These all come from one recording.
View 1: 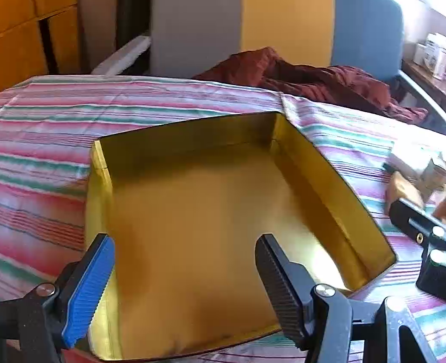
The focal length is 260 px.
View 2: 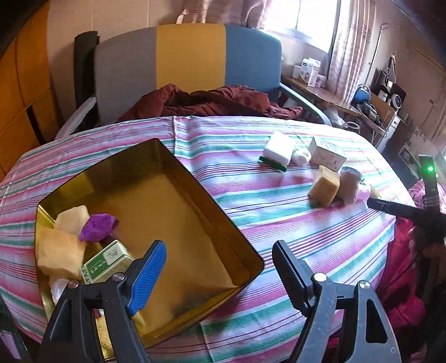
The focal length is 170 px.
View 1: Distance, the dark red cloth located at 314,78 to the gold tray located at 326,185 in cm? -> 44.8 centimetres.
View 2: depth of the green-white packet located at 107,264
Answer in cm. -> 15.8 centimetres.
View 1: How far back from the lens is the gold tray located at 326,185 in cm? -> 30.9 centimetres.
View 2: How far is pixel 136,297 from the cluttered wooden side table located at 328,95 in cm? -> 149.5 centimetres.
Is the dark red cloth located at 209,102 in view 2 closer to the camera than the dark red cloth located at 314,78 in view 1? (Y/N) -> Y.
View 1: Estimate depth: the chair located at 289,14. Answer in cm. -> 85.3 centimetres.
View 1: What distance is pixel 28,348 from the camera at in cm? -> 4.4 centimetres.
